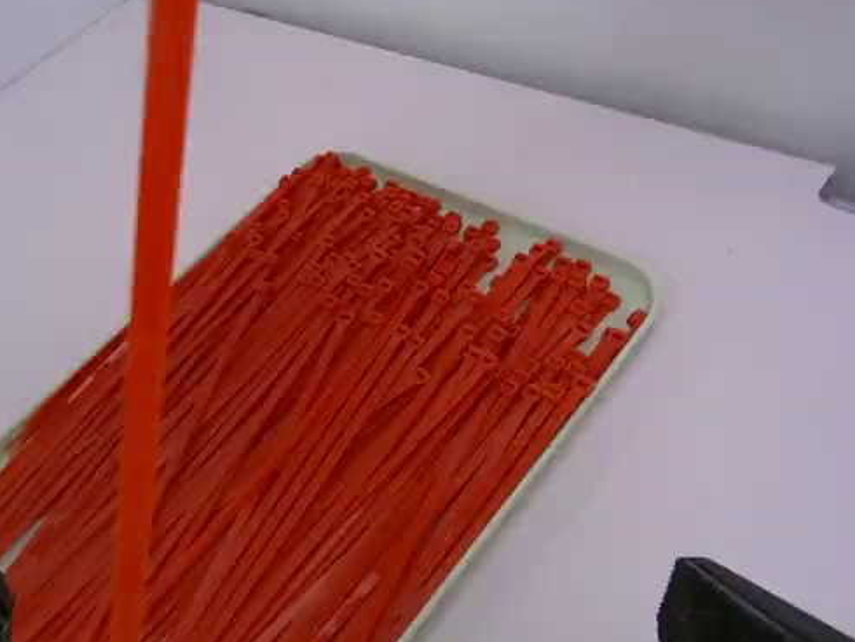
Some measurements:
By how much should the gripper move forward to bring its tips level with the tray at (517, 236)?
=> around 33.0 centimetres
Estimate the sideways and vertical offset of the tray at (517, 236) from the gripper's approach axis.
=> right: 10.7 centimetres, down: 4.5 centimetres
